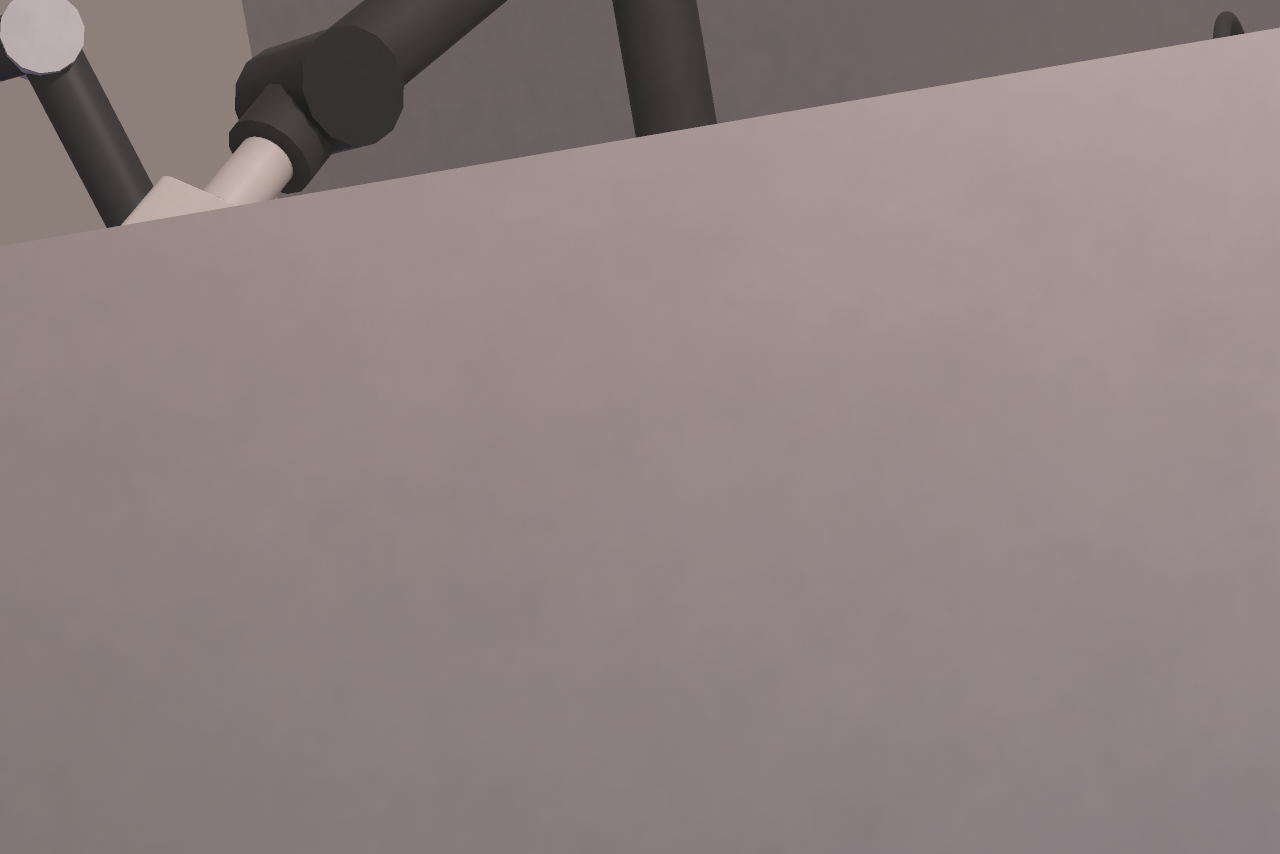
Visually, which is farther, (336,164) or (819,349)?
(336,164)

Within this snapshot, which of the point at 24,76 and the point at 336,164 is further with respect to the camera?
the point at 336,164

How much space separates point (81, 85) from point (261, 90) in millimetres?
162

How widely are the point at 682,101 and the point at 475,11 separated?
0.18m

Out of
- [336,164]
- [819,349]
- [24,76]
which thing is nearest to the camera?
[819,349]

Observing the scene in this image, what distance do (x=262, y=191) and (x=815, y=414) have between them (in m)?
0.62

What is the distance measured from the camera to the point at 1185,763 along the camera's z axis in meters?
0.96

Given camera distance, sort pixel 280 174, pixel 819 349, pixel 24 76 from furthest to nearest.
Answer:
pixel 24 76 > pixel 280 174 > pixel 819 349

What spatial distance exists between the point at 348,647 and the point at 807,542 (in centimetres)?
21.2

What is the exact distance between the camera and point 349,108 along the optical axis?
4.895 feet

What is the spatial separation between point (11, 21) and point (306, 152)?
0.26 metres

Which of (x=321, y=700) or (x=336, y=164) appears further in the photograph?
(x=336, y=164)

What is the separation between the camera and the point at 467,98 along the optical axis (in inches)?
247.85

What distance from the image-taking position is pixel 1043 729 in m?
0.96

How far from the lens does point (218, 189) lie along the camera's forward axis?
1439 millimetres

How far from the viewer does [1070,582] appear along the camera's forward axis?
0.95 meters

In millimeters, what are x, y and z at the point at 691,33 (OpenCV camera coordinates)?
(40, -305, 1662)

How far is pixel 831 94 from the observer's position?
17.979ft

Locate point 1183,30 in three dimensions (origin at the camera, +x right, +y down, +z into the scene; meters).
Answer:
(1.226, -0.894, 4.844)

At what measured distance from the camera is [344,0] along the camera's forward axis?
6550mm

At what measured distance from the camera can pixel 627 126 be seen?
19.448 feet

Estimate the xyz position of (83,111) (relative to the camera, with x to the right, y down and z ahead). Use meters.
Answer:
(-0.410, -0.232, 1.581)

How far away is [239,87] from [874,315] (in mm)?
733
